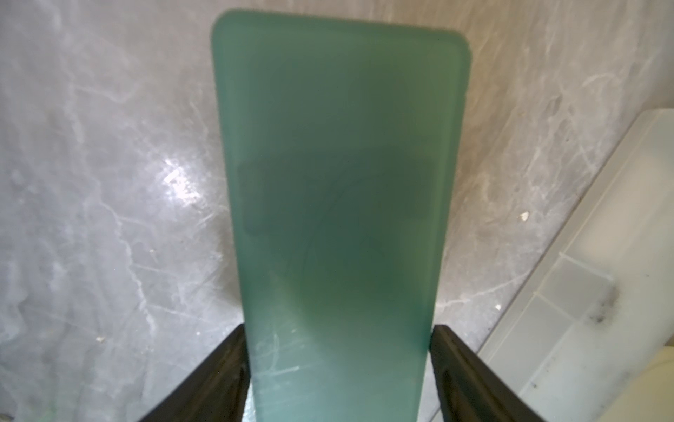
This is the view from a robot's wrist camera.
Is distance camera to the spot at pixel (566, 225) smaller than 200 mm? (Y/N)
Y

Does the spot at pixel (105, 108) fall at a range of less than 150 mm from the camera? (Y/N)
Y

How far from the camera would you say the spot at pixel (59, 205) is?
82 mm

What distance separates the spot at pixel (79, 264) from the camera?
88 mm

